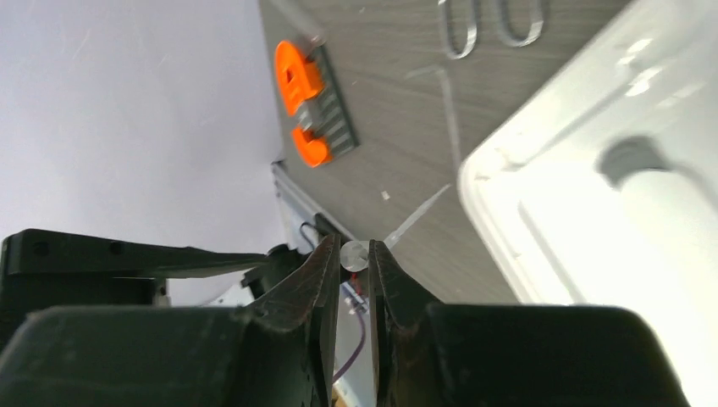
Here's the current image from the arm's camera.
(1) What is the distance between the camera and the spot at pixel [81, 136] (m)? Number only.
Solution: 0.559
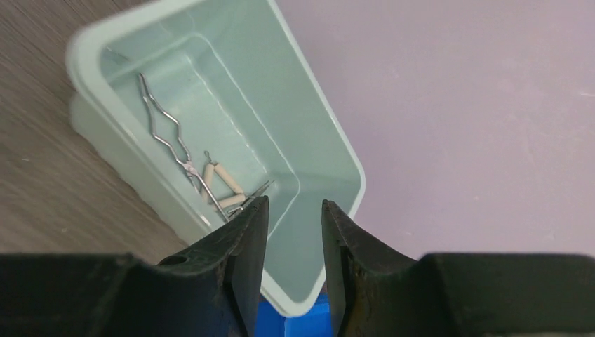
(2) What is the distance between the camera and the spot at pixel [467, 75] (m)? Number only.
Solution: 0.325
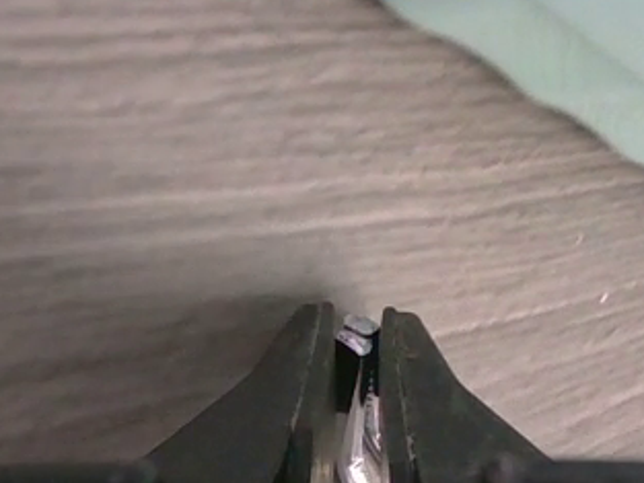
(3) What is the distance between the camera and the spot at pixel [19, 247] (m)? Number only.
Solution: 0.128
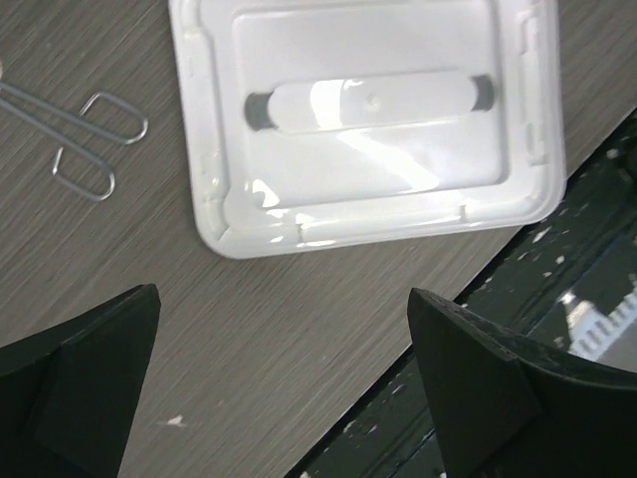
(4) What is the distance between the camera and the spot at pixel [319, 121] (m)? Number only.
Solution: 0.336
